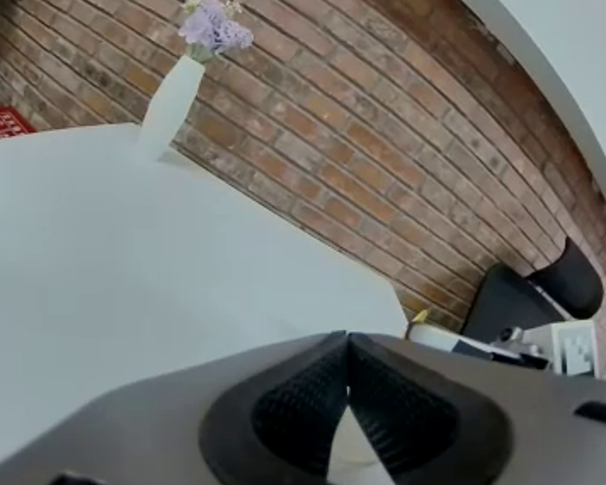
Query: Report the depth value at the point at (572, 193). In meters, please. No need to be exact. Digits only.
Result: 0.59
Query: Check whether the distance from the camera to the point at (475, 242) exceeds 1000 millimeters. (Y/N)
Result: N
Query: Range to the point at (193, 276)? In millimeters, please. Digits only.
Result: 358
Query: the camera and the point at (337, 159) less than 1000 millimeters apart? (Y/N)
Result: Y
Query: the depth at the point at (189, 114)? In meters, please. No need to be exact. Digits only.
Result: 0.57
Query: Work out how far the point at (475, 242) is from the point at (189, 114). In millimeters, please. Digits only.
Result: 884
